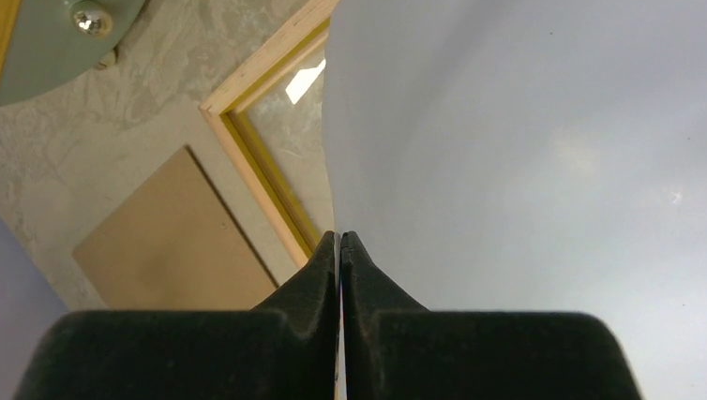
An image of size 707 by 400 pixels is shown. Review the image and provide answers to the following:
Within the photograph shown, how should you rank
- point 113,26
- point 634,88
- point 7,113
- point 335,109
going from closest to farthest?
point 634,88 < point 335,109 < point 113,26 < point 7,113

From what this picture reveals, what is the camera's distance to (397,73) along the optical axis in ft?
0.752

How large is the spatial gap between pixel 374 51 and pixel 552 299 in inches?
7.02

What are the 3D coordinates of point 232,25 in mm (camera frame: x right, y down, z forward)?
(-83, -119, 275)

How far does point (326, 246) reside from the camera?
12.5 centimetres

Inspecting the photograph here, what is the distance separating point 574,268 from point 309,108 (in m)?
0.188

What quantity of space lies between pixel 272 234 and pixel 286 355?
30.3 cm

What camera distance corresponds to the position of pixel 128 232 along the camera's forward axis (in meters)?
0.434

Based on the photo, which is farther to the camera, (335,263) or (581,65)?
(581,65)

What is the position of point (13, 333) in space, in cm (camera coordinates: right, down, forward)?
(-48.6, 19.2, 56.5)

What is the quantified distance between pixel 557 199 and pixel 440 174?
0.065 metres

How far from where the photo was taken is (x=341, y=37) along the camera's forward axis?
0.762 feet

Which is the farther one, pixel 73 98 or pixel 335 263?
pixel 73 98

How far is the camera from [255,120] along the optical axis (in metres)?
0.295

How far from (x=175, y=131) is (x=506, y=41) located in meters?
0.266

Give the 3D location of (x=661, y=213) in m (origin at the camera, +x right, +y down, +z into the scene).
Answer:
(0.152, 0.006, 0.202)

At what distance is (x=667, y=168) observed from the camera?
0.640ft

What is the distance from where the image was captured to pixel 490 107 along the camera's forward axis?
8.57 inches

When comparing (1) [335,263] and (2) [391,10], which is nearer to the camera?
(1) [335,263]

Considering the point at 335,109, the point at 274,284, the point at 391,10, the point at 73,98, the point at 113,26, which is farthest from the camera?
the point at 73,98

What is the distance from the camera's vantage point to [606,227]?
0.216 metres

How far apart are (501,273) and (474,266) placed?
0.016 meters

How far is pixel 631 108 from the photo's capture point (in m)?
0.192
